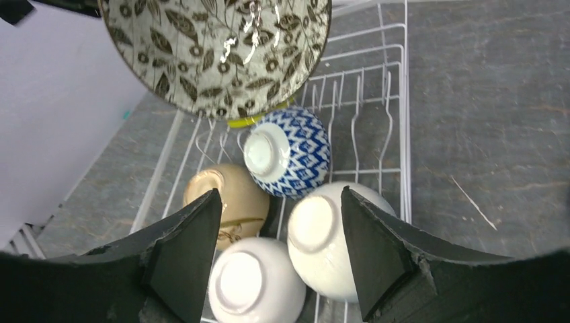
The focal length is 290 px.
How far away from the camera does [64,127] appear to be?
2.244ft

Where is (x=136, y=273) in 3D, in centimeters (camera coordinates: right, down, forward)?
(-3.3, 2.5, 6.4)

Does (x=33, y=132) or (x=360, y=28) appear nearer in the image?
(x=360, y=28)

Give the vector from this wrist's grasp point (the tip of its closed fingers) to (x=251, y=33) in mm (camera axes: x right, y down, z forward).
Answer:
(-19, -99, 36)

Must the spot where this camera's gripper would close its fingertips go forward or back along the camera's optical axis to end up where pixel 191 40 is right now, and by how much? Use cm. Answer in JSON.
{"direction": "forward", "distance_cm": 2.9}

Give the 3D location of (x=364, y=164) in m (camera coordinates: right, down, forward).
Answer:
(0.106, 0.003, 0.380)

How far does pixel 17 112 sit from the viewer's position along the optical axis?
24.18 inches

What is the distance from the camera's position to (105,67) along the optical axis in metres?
0.715

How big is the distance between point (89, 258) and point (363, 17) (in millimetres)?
563

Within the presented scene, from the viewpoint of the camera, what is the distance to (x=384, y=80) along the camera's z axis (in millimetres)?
424

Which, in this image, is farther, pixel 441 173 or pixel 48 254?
pixel 48 254

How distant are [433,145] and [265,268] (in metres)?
0.247

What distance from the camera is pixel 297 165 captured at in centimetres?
31.2

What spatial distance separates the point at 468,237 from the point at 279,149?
213mm

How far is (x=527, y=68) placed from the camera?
347 millimetres

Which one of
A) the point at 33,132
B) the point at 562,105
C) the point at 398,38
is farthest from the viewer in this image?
the point at 33,132

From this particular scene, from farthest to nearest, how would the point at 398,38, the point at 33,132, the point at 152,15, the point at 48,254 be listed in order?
the point at 33,132 → the point at 48,254 → the point at 398,38 → the point at 152,15

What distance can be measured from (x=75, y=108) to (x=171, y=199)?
0.410 m

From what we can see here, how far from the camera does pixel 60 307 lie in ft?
0.154

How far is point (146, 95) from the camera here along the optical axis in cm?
72.1

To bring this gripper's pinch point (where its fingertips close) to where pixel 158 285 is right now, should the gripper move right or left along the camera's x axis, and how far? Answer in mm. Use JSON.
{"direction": "left", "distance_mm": 31}

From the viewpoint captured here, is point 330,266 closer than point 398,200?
Yes

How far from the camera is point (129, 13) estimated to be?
153 mm

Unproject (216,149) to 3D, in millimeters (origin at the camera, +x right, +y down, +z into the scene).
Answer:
(-120, -24, 519)

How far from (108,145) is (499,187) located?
0.754 m

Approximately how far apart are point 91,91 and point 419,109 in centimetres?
73.4

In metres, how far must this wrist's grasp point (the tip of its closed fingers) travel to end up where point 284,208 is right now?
0.255
